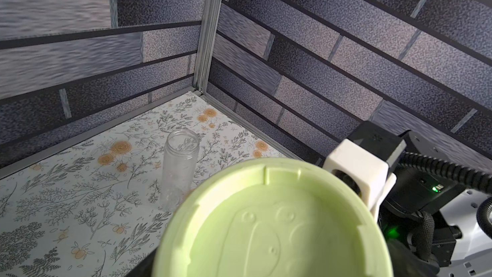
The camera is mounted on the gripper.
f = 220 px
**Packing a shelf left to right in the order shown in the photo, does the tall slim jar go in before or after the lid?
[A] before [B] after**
[A]

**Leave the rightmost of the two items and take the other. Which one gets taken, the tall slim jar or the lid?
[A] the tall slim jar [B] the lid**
[A]

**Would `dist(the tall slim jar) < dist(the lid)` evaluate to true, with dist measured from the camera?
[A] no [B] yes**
[A]

